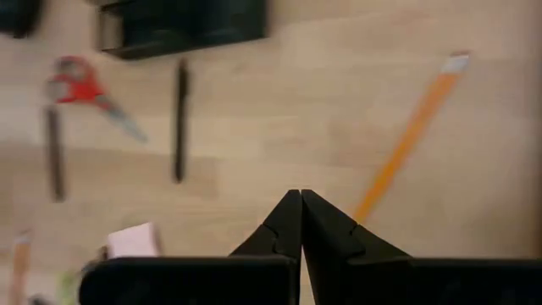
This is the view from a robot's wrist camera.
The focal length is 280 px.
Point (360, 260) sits 5.5 cm from the camera.
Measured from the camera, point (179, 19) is 30.9 cm away.
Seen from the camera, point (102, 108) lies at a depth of 36.5 cm.
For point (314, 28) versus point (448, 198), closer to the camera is point (448, 198).
